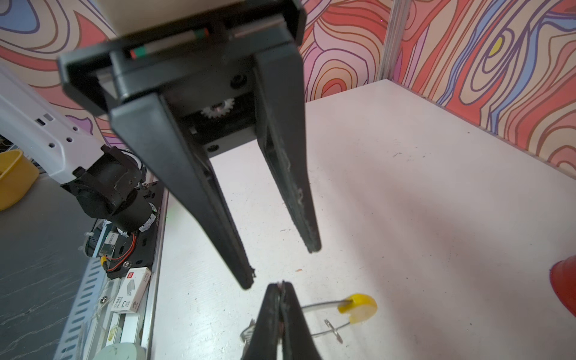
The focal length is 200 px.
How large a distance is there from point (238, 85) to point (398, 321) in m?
0.30

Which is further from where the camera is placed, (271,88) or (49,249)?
(49,249)

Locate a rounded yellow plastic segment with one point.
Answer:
(358, 307)

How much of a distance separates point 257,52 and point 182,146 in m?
0.04

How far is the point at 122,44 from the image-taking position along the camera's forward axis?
72 millimetres

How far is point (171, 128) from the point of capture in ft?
0.23

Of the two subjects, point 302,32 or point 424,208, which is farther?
point 424,208

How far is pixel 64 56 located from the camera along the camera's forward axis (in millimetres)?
71

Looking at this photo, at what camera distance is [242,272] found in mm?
81

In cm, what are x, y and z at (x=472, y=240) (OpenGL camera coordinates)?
(28.9, -8.4, -29.7)

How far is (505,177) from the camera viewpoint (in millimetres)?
360

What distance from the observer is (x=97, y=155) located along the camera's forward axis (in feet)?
0.96

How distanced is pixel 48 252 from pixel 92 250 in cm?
9.4

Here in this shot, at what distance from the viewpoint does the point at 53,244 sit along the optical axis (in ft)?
1.29

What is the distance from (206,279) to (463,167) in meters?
0.51

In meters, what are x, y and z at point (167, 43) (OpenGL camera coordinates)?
(-0.040, 0.047, -0.075)

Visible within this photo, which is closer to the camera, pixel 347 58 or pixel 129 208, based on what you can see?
pixel 129 208

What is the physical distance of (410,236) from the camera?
0.31 meters
